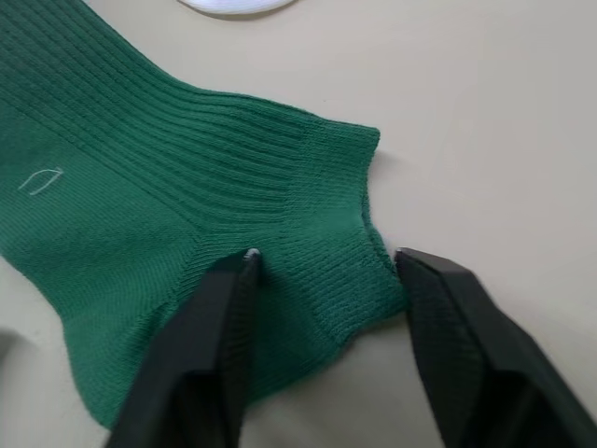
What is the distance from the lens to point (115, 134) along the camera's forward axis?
4.63 inches

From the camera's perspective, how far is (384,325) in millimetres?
96

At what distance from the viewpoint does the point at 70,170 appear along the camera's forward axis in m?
0.114

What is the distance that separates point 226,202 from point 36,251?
0.181ft

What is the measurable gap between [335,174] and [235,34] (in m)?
0.089

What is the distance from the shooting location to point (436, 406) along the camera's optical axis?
73 millimetres

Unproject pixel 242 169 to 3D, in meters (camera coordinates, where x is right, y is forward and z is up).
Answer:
(-0.017, 0.107, 0.016)

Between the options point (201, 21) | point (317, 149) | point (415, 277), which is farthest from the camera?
point (201, 21)

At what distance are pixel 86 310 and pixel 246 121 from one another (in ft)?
0.227

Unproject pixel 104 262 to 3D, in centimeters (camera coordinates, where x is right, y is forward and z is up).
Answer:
(-5.5, 10.2, -1.1)

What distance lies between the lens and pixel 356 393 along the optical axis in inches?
3.58

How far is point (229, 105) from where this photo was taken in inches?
4.45

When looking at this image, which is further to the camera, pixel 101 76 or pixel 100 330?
pixel 101 76

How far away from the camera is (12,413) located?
92mm

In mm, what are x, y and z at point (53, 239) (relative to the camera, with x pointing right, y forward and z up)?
(-70, 103, -4)

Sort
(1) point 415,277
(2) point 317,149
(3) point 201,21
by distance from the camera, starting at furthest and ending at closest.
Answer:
(3) point 201,21
(2) point 317,149
(1) point 415,277

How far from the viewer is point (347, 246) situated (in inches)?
3.70

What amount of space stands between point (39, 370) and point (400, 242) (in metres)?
0.109

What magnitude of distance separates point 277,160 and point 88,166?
0.061m

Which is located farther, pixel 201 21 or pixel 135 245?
pixel 201 21

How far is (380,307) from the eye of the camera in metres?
0.089

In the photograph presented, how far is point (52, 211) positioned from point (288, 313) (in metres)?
0.077

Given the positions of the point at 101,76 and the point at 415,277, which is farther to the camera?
the point at 101,76
